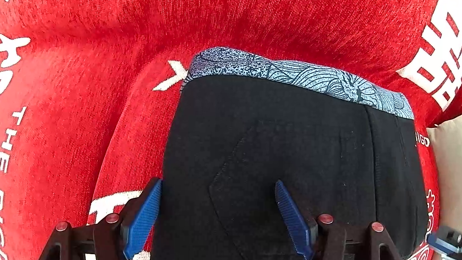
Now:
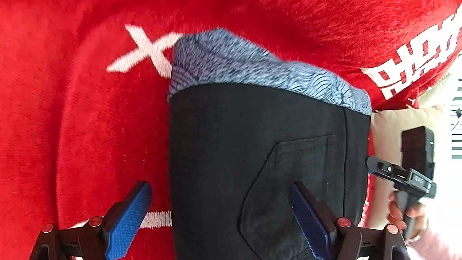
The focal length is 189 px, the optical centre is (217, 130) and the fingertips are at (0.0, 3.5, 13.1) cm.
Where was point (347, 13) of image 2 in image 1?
[339, 7]
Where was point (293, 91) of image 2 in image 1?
[277, 81]
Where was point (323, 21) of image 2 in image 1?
[323, 24]
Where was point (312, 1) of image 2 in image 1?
[300, 7]
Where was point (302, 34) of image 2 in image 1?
[316, 45]
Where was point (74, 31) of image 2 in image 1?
[132, 65]
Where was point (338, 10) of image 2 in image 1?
[328, 8]
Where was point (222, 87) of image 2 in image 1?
[206, 78]
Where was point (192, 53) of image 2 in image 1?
[196, 62]
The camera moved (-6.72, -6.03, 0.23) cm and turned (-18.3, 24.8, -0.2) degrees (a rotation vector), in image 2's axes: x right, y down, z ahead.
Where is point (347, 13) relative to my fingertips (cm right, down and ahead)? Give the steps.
In image 1: (339, 7)
Lens distortion: large, but it has little effect on this depth
With the camera's turn undone = (339, 7) rotated by (18.3, -24.8, 0.2) degrees = (262, -67)
Parallax in x = 262 − 347 = -85 px
Pixels from centre = 262 − 217 = 45 px
Depth = (focal length × move right − pixels from centre × move ahead) ÷ parallax = (189 × (-6.72) − 45 × 0.23) ÷ (-85) = (-1270.08 − 10.35) ÷ (-85) = -1280.43 ÷ (-85) = 15.1 cm
Right of the camera ≈ 15.3 cm
Down from the camera ≈ -13.8 cm
From the fingertips = (right, down, depth) − fingertips = (15.3, -13.8, 15.1) − (0.0, 3.5, 13.1) = (15.3, -17.3, 2.0) cm
Would closing now pinch that exact spot? no
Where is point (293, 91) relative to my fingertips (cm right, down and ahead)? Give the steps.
In image 1: (277, 81)
Lens distortion: small
With the camera's turn undone = (277, 81) rotated by (18.3, -24.8, 0.2) degrees = (195, 11)
Parallax in x = 195 − 293 = -98 px
Pixels from centre = 195 − 217 = -22 px
Depth = (focal length × move right − pixels from centre × move ahead) ÷ parallax = (189 × (-6.72) − (-22) × 0.23) ÷ (-98) = (-1270.08 − (-5.06)) ÷ (-98) = -1265.02 ÷ (-98) = 12.9 cm
Right of the camera ≈ 5.6 cm
Down from the camera ≈ -2.8 cm
From the fingertips = (right, down, depth) − fingertips = (5.6, -2.8, 12.9) − (0.0, 3.5, 13.1) = (5.6, -6.3, -0.2) cm
Would closing now pinch that exact spot? no
